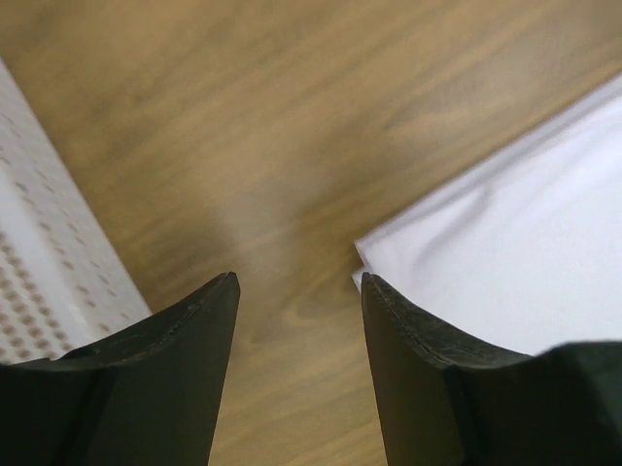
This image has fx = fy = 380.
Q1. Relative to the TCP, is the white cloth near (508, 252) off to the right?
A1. Yes.

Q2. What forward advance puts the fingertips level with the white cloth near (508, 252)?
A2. 58 millimeters.

